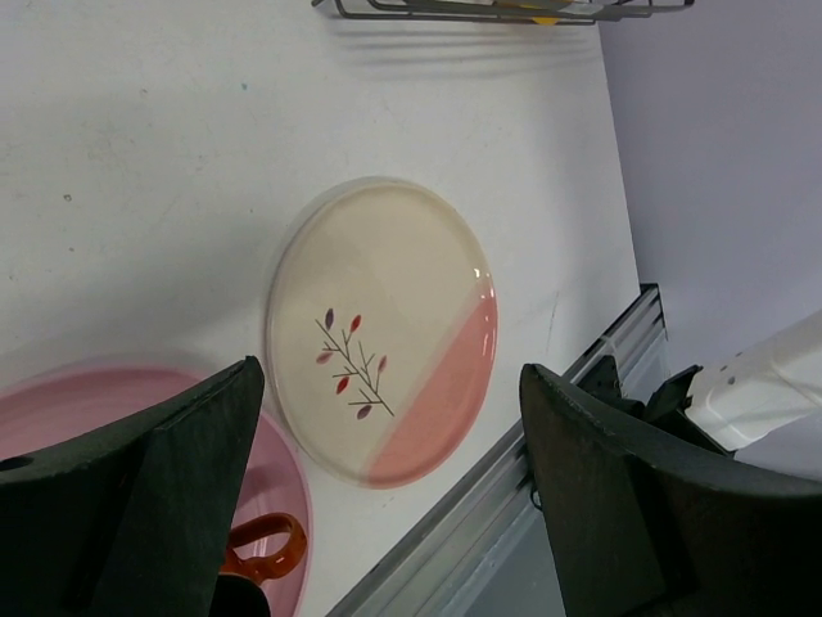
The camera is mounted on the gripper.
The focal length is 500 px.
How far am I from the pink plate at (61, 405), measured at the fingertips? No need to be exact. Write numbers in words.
six inches

